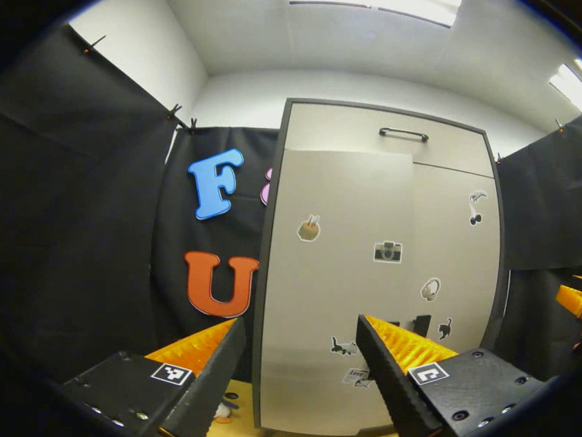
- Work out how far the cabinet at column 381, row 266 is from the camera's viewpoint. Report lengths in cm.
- About 34.9 cm
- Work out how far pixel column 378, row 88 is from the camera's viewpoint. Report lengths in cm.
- About 143.3 cm
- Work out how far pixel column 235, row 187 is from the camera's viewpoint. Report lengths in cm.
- About 92.0 cm
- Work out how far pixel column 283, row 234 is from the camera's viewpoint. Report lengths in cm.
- About 37.7 cm
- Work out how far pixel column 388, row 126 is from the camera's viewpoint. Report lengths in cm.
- About 42.0 cm
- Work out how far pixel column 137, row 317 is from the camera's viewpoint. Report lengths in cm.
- About 66.0 cm
